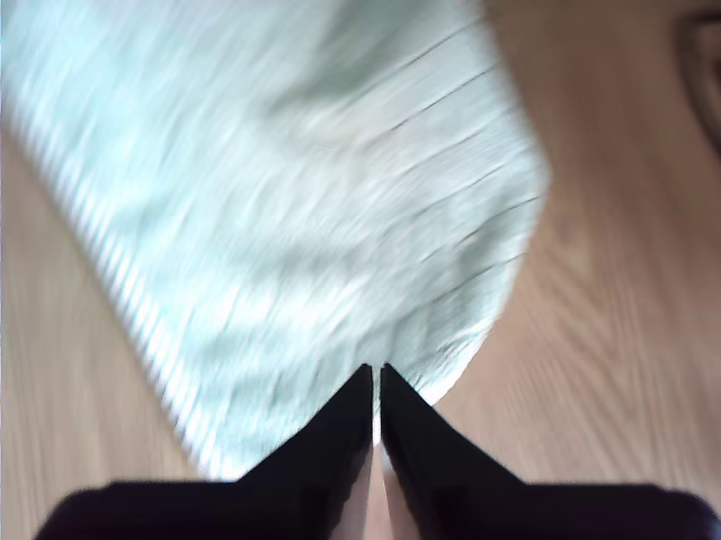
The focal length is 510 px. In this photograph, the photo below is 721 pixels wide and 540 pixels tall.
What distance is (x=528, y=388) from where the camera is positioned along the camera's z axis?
0.801ft

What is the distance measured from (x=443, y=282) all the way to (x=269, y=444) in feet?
0.352

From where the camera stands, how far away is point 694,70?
329 mm

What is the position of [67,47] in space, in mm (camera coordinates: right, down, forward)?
(-133, -99, 225)

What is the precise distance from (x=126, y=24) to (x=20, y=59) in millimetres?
48

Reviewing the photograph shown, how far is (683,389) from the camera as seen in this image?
0.266m

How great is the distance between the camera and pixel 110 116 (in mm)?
219

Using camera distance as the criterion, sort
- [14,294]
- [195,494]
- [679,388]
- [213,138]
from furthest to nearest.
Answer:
[679,388]
[213,138]
[14,294]
[195,494]

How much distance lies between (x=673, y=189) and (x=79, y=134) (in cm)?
31.0

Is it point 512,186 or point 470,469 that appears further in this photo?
point 512,186

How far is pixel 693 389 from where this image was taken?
0.879ft

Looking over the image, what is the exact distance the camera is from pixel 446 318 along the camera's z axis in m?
0.241

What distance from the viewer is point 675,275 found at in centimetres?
28.3

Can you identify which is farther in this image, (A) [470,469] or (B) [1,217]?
(B) [1,217]

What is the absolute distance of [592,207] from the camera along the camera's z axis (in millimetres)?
280

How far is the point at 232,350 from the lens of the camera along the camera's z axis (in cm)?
21.2

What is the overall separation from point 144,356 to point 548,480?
185 mm

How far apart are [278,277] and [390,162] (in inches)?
3.26

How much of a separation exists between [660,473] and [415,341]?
140mm

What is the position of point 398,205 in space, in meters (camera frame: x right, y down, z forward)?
(0.015, -0.033, 0.248)

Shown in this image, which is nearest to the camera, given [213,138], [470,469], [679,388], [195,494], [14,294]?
[195,494]

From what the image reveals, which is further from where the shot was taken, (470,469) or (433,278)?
(433,278)

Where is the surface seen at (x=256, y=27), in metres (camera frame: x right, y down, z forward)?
(-0.056, -0.123, 0.256)
